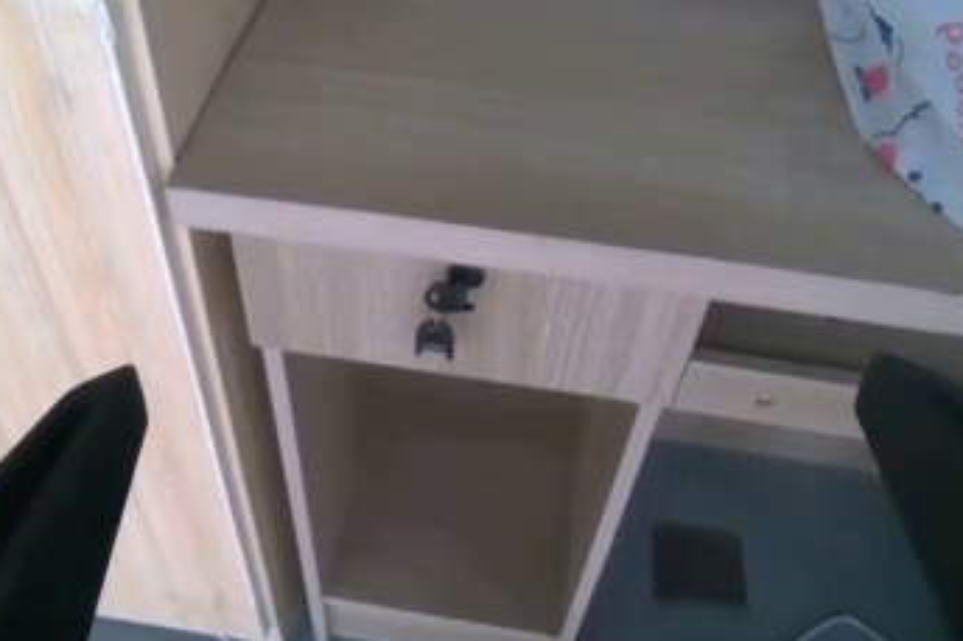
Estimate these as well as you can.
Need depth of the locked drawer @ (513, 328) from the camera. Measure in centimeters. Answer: About 60.0 cm from the camera.
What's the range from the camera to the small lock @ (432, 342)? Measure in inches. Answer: Approximately 23.3 in.
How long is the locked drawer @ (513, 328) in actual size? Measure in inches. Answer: Around 11.6 in, longest side.
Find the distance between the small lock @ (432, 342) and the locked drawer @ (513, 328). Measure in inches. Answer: It comes to 2.1 in.
